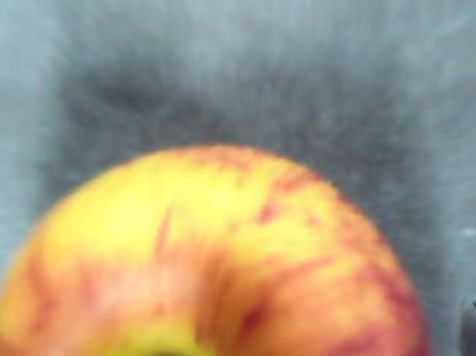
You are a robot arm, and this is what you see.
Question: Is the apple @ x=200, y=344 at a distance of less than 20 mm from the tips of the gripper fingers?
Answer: No

